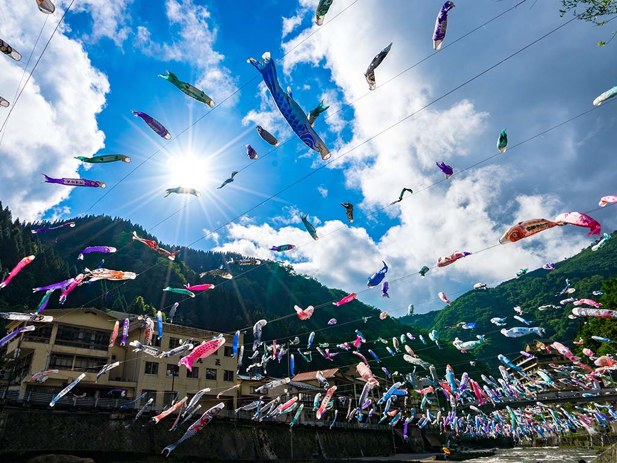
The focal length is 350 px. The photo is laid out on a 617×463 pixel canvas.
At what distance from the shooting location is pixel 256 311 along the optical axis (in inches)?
2913

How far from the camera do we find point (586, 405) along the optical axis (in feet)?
177

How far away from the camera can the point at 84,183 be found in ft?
44.4

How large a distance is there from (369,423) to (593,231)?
4172cm

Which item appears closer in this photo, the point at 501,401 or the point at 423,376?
the point at 501,401

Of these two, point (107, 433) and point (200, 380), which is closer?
point (107, 433)

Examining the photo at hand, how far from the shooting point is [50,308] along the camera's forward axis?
54967 millimetres

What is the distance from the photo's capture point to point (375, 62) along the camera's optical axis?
9.95 m

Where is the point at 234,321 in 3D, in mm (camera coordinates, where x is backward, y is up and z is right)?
(-68538, -17360, -14419)

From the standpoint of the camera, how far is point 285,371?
61.9 meters

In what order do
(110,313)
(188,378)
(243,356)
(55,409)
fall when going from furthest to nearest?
(243,356) → (110,313) → (188,378) → (55,409)

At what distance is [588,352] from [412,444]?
3209cm

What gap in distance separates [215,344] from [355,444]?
2892 centimetres

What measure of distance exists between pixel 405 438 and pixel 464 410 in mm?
16340

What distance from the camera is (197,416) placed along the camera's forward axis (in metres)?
29.3

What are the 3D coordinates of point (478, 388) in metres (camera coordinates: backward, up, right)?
(-30.66, -13.69, 14.81)

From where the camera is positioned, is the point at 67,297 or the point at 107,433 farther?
the point at 67,297

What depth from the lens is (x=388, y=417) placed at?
48.3 m

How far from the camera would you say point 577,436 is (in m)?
57.5

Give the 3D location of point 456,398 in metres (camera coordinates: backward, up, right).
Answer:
(-43.46, -20.65, 18.31)

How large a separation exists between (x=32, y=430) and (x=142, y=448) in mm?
6001

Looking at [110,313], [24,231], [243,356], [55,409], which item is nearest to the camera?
[55,409]

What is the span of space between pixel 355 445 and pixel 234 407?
544 inches
